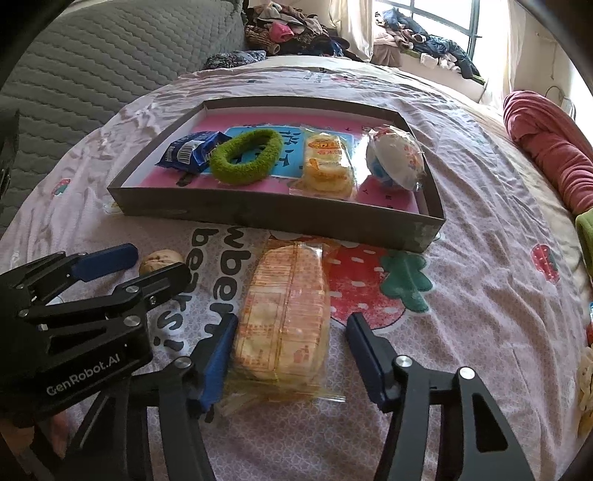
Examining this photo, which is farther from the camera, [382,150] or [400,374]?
[382,150]

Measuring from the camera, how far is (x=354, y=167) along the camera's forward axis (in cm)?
20.7

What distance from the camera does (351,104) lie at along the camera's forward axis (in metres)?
0.260

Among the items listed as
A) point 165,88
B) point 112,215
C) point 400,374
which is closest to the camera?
point 400,374

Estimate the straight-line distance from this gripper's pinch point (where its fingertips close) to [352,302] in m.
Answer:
0.035

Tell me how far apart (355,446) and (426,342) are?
0.231 ft

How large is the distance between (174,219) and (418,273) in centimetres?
20.0

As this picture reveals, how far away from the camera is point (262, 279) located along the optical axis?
11.4 centimetres

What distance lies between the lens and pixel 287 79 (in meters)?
0.422

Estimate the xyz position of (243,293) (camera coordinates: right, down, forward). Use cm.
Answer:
(-3.1, 2.1, 13.7)

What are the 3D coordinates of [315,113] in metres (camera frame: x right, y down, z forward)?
(0.030, -0.210, 0.279)

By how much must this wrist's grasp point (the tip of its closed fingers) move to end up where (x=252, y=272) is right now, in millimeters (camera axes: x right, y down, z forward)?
(-28, -28, 18)

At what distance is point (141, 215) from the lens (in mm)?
182

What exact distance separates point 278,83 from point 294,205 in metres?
0.429

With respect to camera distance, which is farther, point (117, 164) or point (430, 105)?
point (430, 105)

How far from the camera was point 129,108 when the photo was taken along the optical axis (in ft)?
1.268

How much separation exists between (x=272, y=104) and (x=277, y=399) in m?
0.350

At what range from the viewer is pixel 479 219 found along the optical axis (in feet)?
0.563

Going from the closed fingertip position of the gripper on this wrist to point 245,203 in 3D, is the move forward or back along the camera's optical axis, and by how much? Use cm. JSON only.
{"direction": "forward", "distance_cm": 2.4}

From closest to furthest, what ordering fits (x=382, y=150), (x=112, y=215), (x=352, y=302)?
(x=352, y=302) → (x=382, y=150) → (x=112, y=215)

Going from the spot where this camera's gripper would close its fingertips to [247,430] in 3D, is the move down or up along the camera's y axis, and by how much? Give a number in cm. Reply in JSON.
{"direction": "down", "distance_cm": 4.5}

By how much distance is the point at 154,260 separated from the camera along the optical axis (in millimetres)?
131

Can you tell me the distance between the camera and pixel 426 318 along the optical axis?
120mm

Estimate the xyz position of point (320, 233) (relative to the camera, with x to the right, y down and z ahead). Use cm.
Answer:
(1.8, -1.8, 16.1)

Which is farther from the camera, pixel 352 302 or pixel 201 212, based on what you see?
pixel 201 212

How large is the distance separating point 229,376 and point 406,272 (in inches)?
4.95

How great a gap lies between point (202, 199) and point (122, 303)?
0.101m
